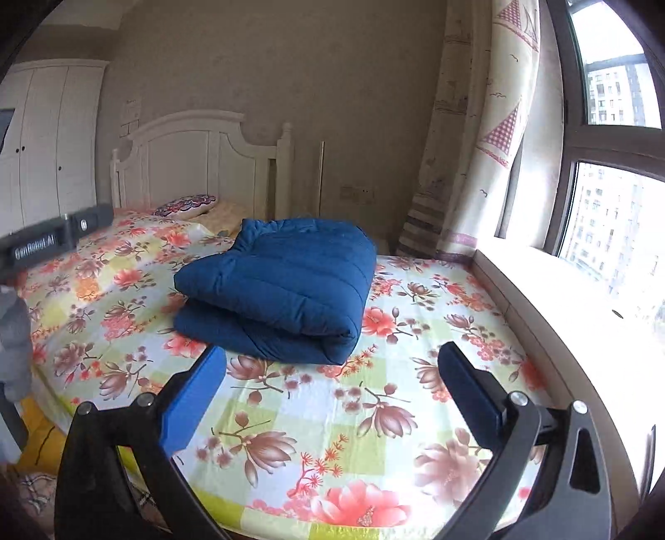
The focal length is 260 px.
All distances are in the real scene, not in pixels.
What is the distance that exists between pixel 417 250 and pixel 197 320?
0.874m

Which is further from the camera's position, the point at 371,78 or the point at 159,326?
the point at 371,78

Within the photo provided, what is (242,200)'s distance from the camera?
52.32 inches

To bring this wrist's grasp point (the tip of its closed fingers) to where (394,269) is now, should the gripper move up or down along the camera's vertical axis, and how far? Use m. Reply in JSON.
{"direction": "up", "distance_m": 0.046}

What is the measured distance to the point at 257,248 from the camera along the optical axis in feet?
1.167

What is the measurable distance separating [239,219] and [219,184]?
11.35 inches

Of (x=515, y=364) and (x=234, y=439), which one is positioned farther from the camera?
(x=515, y=364)

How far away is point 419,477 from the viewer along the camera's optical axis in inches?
6.88

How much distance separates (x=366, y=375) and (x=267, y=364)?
0.408 ft

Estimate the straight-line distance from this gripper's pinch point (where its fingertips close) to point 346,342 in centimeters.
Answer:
14.5

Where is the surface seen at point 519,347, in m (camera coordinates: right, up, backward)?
(0.325, -0.127, -0.343)

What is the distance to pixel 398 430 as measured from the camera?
0.746 feet

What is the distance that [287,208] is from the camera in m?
1.314

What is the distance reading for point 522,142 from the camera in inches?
23.94

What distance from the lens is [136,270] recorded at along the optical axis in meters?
0.471

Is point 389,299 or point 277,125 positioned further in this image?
point 277,125

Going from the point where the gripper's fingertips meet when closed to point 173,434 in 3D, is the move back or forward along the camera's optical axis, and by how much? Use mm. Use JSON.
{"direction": "back", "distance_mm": 72}

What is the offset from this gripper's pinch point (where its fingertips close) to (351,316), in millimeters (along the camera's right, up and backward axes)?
(20, -10, -144)

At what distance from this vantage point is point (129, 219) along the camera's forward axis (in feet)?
2.050

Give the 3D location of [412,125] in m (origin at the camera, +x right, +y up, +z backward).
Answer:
(0.401, 0.736, -1.078)

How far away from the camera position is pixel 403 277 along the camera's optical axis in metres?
0.561

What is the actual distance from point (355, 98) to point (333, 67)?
220 mm

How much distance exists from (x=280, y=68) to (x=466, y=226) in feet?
4.086

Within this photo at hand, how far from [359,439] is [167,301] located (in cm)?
38.3

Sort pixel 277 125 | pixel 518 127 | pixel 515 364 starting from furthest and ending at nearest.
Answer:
pixel 277 125, pixel 518 127, pixel 515 364

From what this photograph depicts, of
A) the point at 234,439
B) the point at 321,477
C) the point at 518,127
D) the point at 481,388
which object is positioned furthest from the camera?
the point at 518,127

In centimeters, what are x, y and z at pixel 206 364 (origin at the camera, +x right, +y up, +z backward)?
(-5.1, -3.7, -9.2)
